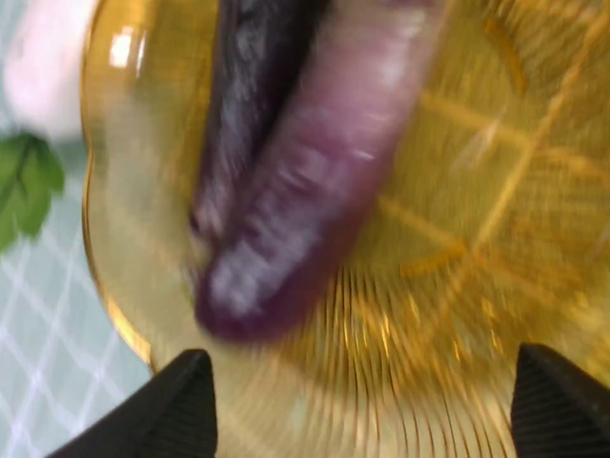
<question>So is point (x=319, y=264) further from the camera than 10 inches, would you say?
A) No B) Yes</question>
<answer>A) No</answer>
<question>How far does the camera sit from point (x=345, y=338)?
A) 5.5 inches B) 12.5 inches C) 8.3 inches D) 3.7 inches</question>
<answer>C) 8.3 inches</answer>
<question>How much distance separates the camera from point (x=54, y=348)?
A) 20.6 inches B) 13.0 inches</question>
<answer>B) 13.0 inches</answer>
<question>I want to know how far point (x=544, y=134) is from the camera.
A) 9.4 inches B) 4.7 inches C) 6.6 inches D) 3.3 inches</question>
<answer>C) 6.6 inches</answer>
<question>What distance is there between point (x=120, y=395) and point (x=319, y=264)?
A) 44.6 inches B) 6.3 inches C) 12.1 inches D) 23.2 inches</question>
<answer>B) 6.3 inches</answer>
<question>Is point (x=609, y=355) nearer to the point the photo was taken from than point (x=120, y=395)?
A) No B) Yes</question>
<answer>B) Yes</answer>
<question>So how far away from us is point (x=265, y=277) in this picture?
A) 4.9 inches B) 7.4 inches</question>
<answer>B) 7.4 inches</answer>
